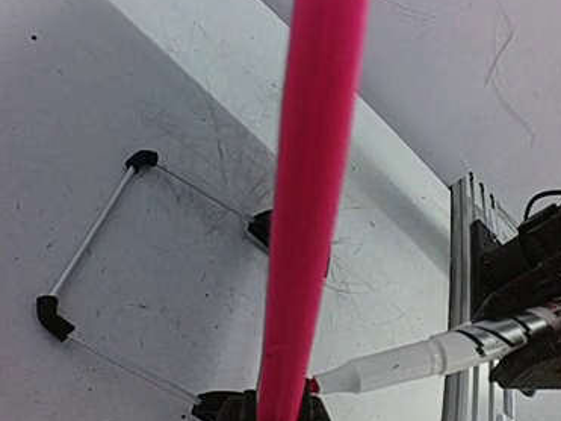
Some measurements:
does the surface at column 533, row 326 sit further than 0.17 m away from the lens no
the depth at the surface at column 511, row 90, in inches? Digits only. 25.8
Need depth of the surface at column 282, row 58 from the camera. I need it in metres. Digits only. 0.596
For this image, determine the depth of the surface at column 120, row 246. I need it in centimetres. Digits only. 31.0
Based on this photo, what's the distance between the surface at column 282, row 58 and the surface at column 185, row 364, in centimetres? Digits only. 41.0
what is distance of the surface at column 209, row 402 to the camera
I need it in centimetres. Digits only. 28.1
